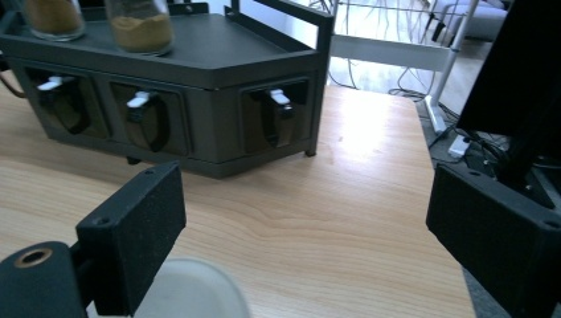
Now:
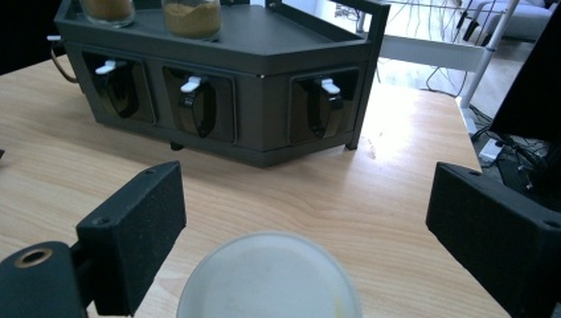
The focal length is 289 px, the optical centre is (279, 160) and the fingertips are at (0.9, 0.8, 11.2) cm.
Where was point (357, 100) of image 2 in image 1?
[311, 108]
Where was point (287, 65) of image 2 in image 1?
[235, 78]
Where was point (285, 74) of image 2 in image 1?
[233, 87]
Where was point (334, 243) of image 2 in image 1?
[287, 251]
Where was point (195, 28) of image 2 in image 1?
[143, 41]
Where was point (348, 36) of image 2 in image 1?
[299, 46]
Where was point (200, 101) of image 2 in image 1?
[151, 115]
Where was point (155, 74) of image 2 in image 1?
[103, 90]
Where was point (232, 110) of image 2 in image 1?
[183, 124]
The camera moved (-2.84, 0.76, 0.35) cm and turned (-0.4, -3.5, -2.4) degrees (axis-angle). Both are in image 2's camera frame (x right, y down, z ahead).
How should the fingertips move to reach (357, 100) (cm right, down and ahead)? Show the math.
Match in image 1: (311, 108)
Lens distortion: small
With the camera's turn undone = (311, 108) rotated by (0.4, 3.5, 2.4) degrees = (331, 107)
Parallax in x = 331 − 357 = -26 px
Pixels from centre = 331 − 279 = 52 px
Depth = (focal length × move right − pixels from centre × move ahead) / parallax = (289 × (-2.84) − 52 × 0.35) / (-26) = (-820.76 − 18.2) / (-26) = -838.96 / (-26) = 32.3 cm
Right of the camera = (x − centre x) × depth / focal length = (357 − 279) × 32.3 / 289 = 8.7 cm
Down from the camera = (y − centre y) × depth / focal length = (100 − 160) × 32.3 / 289 = -6.7 cm
Offset = (right, down, depth) − fingertips = (8.7, -6.7, 32.3) − (0.9, 0.8, 11.2) = (7.8, -7.5, 21.1) cm
If I closed now, would that point be between the fingertips? no
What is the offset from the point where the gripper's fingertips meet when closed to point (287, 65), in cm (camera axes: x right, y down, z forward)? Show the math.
Match in image 1: (235, 78)
Lens distortion: small
With the camera's turn undone = (235, 78) rotated by (0.4, 3.5, 2.4) degrees = (256, 75)
Parallax in x = 256 − 287 = -31 px
Pixels from centre = 256 − 279 = -23 px
Depth = (focal length × move right − pixels from centre × move ahead) / parallax = (289 × (-2.84) − (-23) × 0.35) / (-31) = (-820.76 − (-8.05)) / (-31) = -812.71 / (-31) = 26.2 cm
Right of the camera = (x − centre x) × depth / focal length = (287 − 279) × 26.2 / 289 = 0.7 cm
Down from the camera = (y − centre y) × depth / focal length = (65 − 160) × 26.2 / 289 = -8.6 cm
Offset = (right, down, depth) − fingertips = (0.7, -8.6, 26.2) − (0.9, 0.8, 11.2) = (-0.2, -9.4, 15.0) cm
If I closed now, would that point be between the fingertips? no
